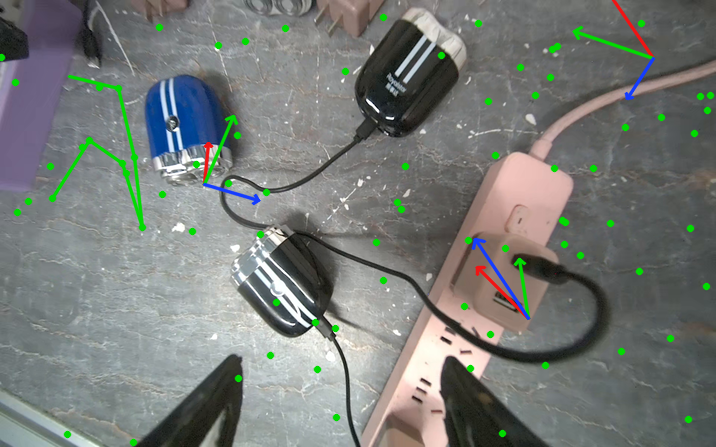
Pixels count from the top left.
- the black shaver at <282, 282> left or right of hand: left
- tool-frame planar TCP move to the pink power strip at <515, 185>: 0.109 m to the right, then 0.036 m up
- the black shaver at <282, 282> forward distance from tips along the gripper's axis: 0.072 m
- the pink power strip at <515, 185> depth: 0.162 m
